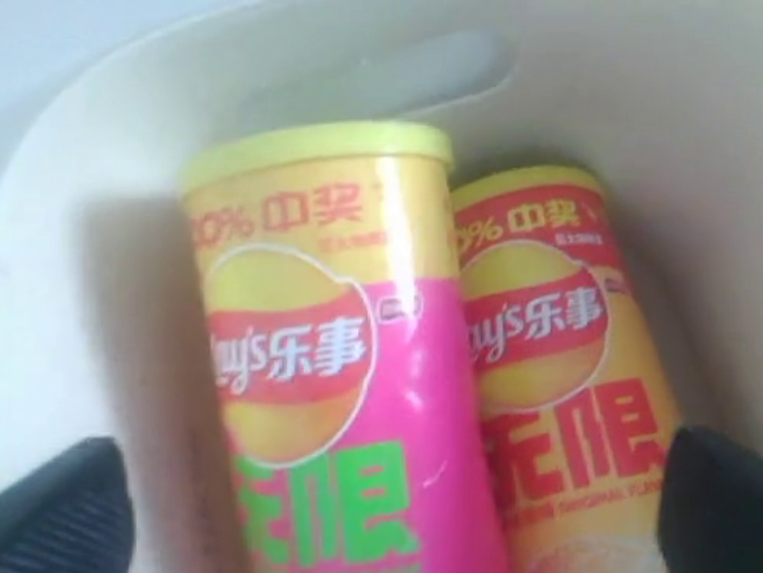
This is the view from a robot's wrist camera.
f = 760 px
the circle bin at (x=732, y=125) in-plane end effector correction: 75 mm right; 56 mm up
